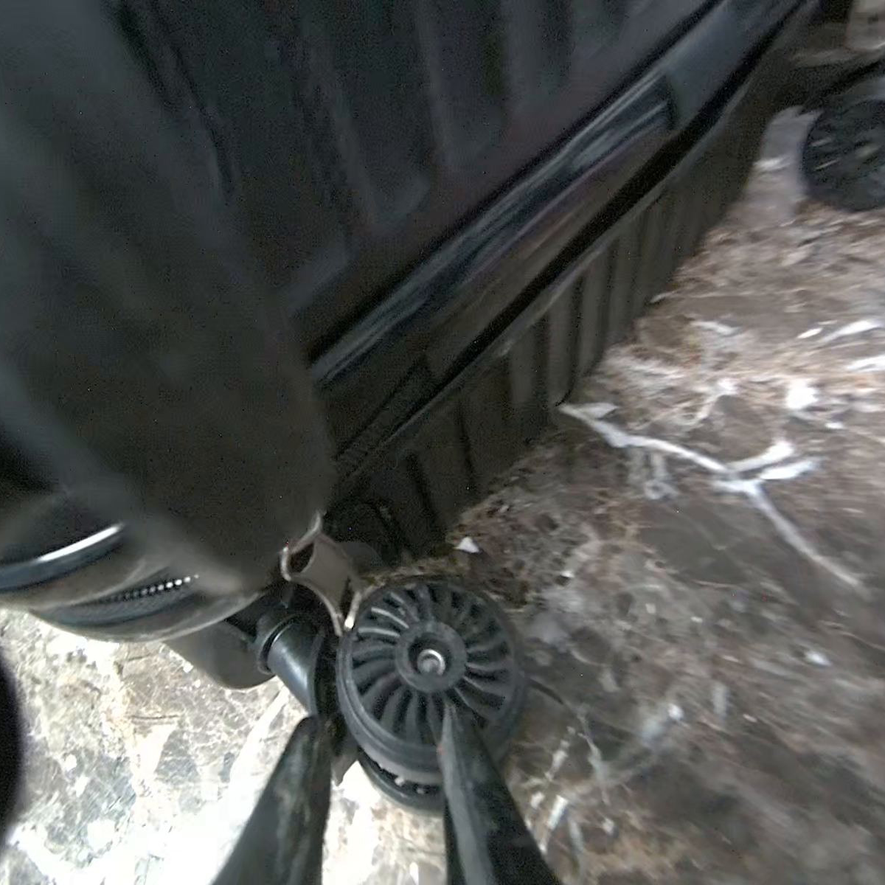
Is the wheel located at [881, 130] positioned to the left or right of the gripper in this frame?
right
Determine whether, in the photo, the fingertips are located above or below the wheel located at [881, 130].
below
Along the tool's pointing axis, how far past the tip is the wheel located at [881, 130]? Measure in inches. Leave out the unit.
7.7
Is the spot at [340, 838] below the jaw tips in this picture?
yes
